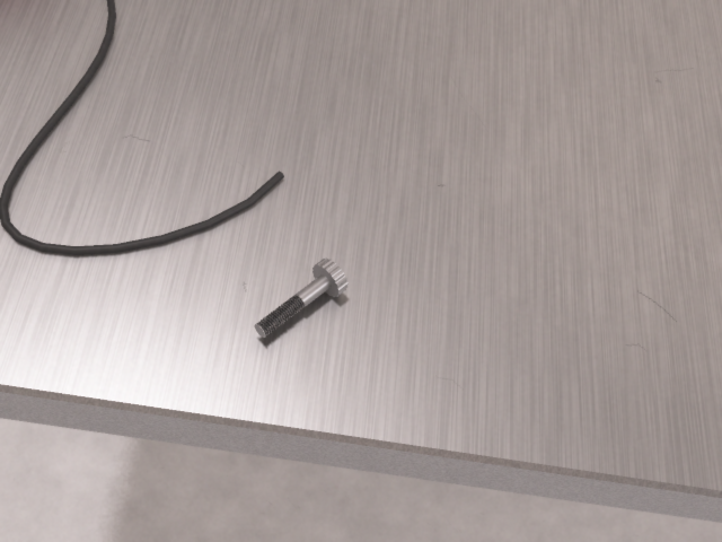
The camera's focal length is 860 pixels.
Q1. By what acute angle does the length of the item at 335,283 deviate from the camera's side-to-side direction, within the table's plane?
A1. roughly 44°

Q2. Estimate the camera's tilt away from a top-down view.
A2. roughly 32°

